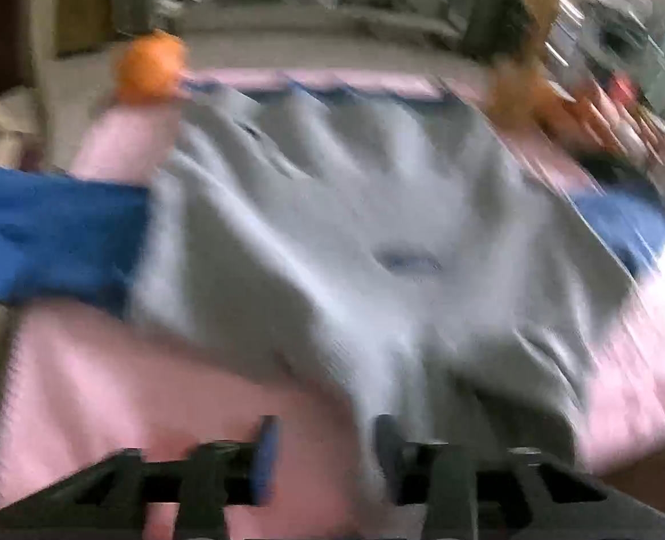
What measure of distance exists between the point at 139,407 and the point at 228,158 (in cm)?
26.7

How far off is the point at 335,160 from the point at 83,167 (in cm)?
27.6

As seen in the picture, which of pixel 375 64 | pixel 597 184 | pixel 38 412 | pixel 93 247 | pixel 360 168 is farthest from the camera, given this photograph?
pixel 375 64

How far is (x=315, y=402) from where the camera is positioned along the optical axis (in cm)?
25.0

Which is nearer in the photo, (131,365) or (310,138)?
(131,365)

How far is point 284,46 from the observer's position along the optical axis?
5.972 feet

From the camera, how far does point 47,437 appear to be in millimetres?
209

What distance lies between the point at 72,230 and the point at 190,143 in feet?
0.513

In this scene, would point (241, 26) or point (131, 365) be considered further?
point (241, 26)

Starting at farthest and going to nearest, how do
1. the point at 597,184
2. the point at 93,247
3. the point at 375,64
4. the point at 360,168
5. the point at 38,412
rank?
the point at 375,64, the point at 597,184, the point at 360,168, the point at 93,247, the point at 38,412

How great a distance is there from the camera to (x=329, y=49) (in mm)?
1856

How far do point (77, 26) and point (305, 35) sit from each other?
121.3cm

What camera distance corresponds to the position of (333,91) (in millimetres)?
564

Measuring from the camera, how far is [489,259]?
0.353 metres

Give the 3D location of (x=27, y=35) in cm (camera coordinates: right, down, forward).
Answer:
(-35.7, -29.8, 35.0)

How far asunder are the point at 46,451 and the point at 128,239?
176 millimetres

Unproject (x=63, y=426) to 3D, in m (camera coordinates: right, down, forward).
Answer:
(-0.171, 0.094, 0.216)

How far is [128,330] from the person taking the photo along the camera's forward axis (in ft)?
0.883

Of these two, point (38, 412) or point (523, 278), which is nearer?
point (38, 412)

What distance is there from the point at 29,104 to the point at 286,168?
0.345 metres

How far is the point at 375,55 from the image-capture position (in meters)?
1.868

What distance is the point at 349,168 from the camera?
43.3 cm

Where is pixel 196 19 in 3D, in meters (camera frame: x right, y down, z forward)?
(-0.729, -1.408, 1.959)
